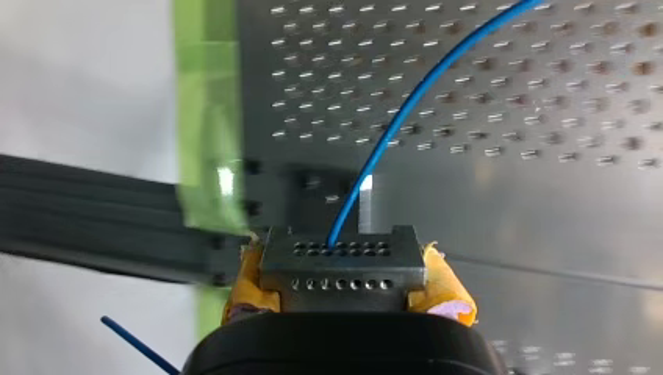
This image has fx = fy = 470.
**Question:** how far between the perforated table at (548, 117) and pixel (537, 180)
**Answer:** 36 mm

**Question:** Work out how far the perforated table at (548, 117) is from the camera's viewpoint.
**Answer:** 269 mm

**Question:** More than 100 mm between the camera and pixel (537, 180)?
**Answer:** Yep

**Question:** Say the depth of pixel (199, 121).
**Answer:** 339 mm

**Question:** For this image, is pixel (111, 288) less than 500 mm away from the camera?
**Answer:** Yep

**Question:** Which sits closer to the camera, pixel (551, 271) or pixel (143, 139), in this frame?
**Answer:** Pixel (551, 271)

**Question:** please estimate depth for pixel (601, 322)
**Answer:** 281 mm

